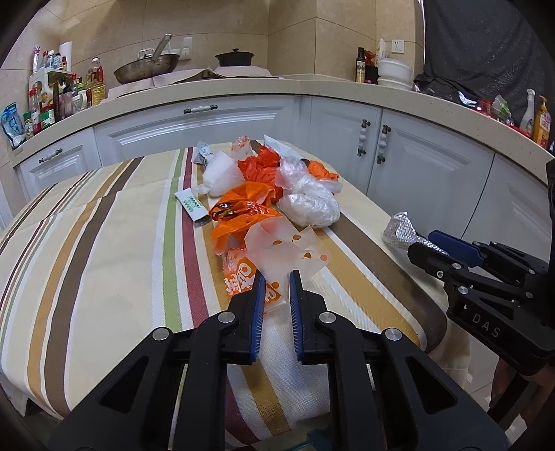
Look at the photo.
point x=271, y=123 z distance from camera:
77.8 cm
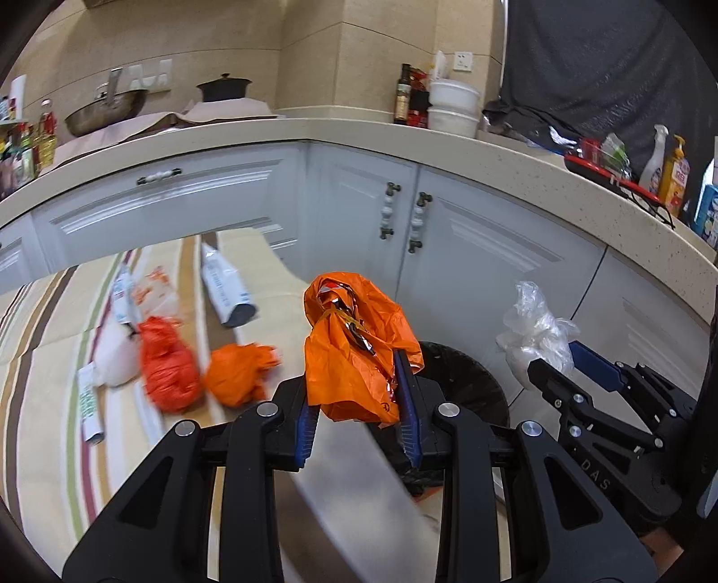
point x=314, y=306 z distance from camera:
12.1 cm
